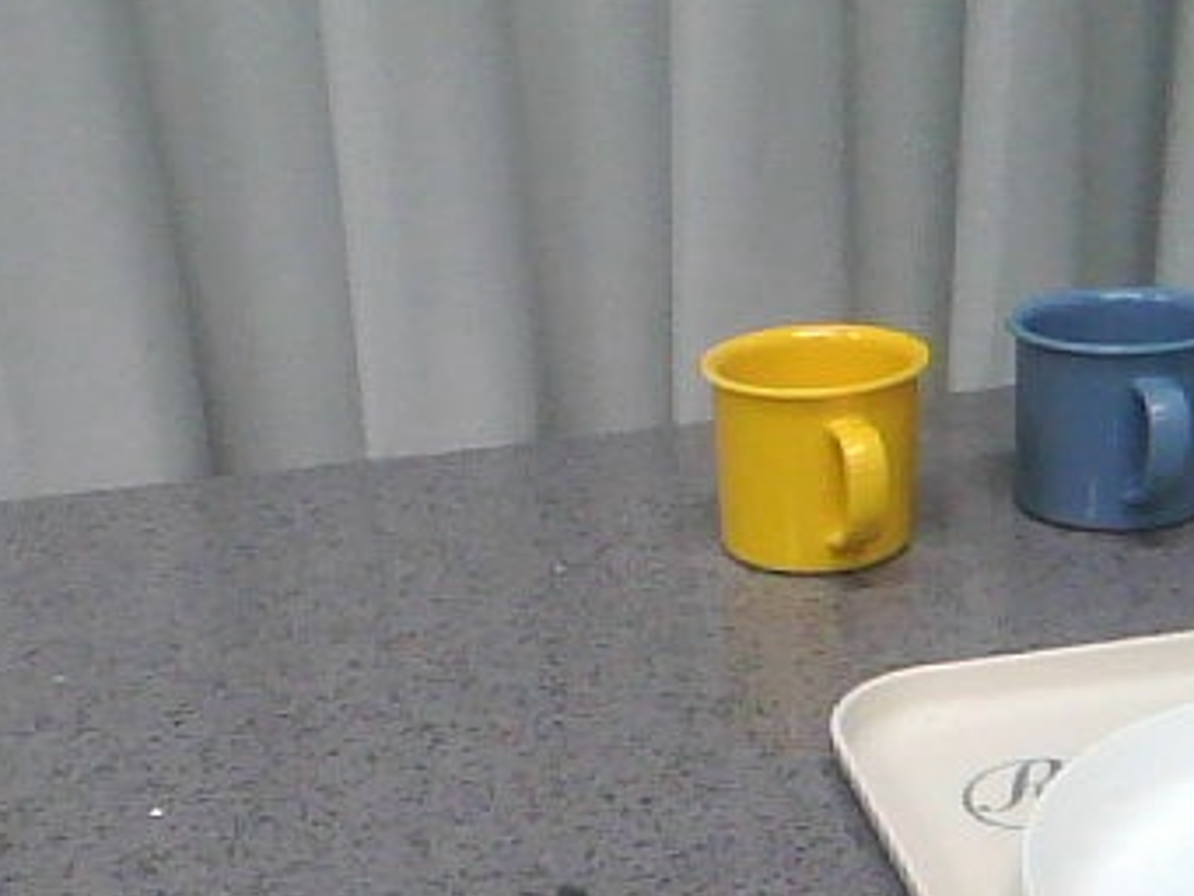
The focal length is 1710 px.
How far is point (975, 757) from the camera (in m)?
0.461
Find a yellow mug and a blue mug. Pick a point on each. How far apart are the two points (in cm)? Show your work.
Yellow mug: at (814, 397), depth ≈ 54.8 cm
Blue mug: at (1118, 369), depth ≈ 56.4 cm
Offset in the image plane ≈ 10.2 cm
Depth offset = 56.4 − 54.8 = 1.6 cm
Distance = √(offset in the image plane² + depth offset²) = √(10.2² + 1.6²) = 10.3 cm
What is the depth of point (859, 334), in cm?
60.4
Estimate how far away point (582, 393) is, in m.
0.745
